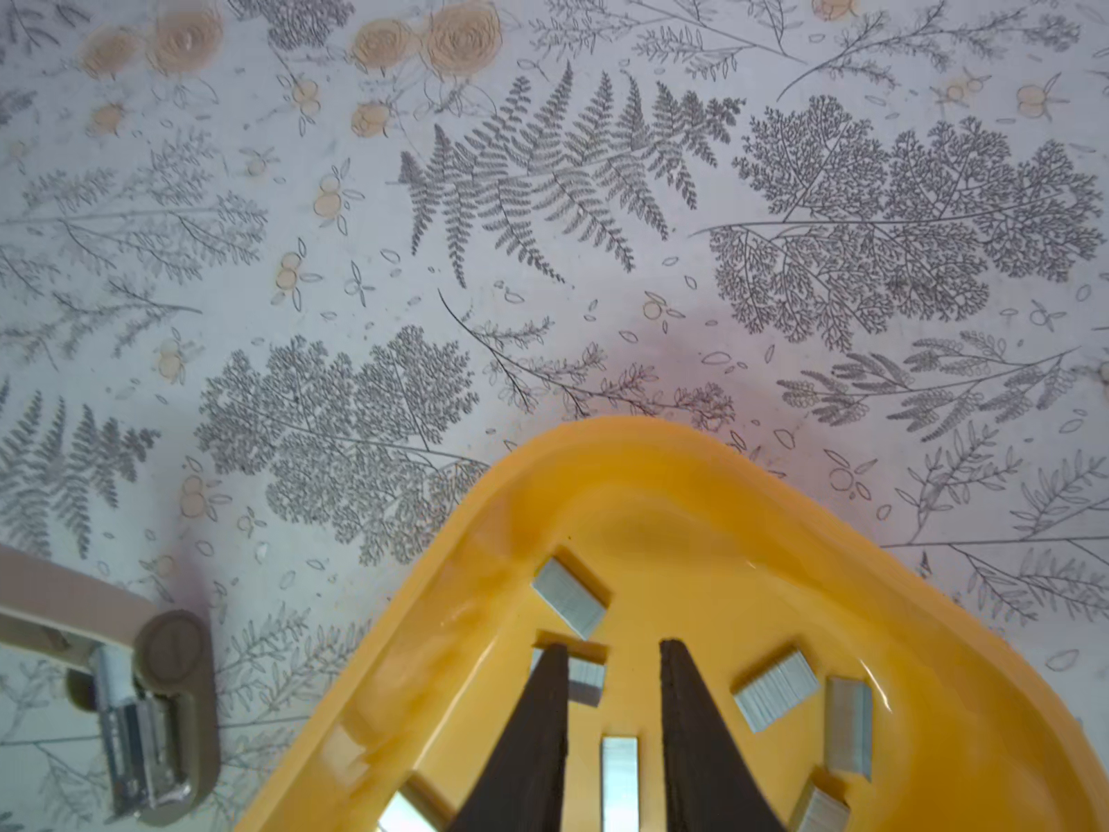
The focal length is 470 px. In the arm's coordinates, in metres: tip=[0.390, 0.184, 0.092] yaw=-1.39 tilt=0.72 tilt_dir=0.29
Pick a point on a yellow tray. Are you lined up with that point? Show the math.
Yellow tray: at (726, 564)
Going straight down, the gripper lands at: (629, 608)
Offset right in the picture ~ 0.034 m
Offset up in the picture ~ 0.014 m
Picture right, in the arm's axes = (cos(yaw), sin(yaw)) = (cos(-1.39), sin(-1.39)) = (0.180, -0.984)
Picture up, in the arm's axes = (-sin(yaw), cos(yaw)) = (0.984, 0.180)
Move = offset right * picture right + offset up * picture up = 0.034 * (0.180, -0.984) + 0.014 * (0.984, 0.180) = (0.020, -0.031) m
New position = tip + move = (0.390, 0.184) + (0.020, -0.031) = (0.410, 0.153) m
Length of the move = sqrt(0.020**2 + (-0.031)**2) = 0.037 m
Lined up (within 0.02 m)? 0.037 >= 0.02, so no
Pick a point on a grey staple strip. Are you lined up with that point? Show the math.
Grey staple strip: at (564, 593)
Going straight down, the gripper lands at: (629, 608)
Offset right in the picture ~ -0.023 m
Offset up in the picture ~ 0.005 m
Picture right, in the arm's axes = (cos(yaw), sin(yaw)) = (cos(-1.39), sin(-1.39)) = (0.180, -0.984)
Picture up, in the arm's axes = (-sin(yaw), cos(yaw)) = (0.984, 0.180)
Move = offset right * picture right + offset up * picture up = -0.023 * (0.180, -0.984) + 0.005 * (0.984, 0.180) = (0.001, 0.024) m
New position = tip + move = (0.390, 0.184) + (0.001, 0.024) = (0.391, 0.208) m
Length of the move = sqrt(0.001**2 + 0.024**2) = 0.024 m
Lined up (within 0.02 m)? 0.024 >= 0.02, so no
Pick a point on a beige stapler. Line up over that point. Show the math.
Beige stapler: at (134, 651)
Going straight down, the gripper lands at: (629, 608)
Offset right in the picture ~ -0.166 m
Offset up in the picture ~ -0.010 m
Picture right, in the arm's axes = (cos(yaw), sin(yaw)) = (cos(-1.39), sin(-1.39)) = (0.180, -0.984)
Picture up, in the arm's axes = (-sin(yaw), cos(yaw)) = (0.984, 0.180)
Move = offset right * picture right + offset up * picture up = -0.166 * (0.180, -0.984) + (-0.010) * (0.984, 0.180) = (-0.040, 0.162) m
New position = tip + move = (0.390, 0.184) + (-0.040, 0.162) = (0.350, 0.346) m
Length of the move = sqrt((-0.040)**2 + 0.162**2) = 0.167 m
Lined up already (within 0.02 m)? 0.167 >= 0.02, so no
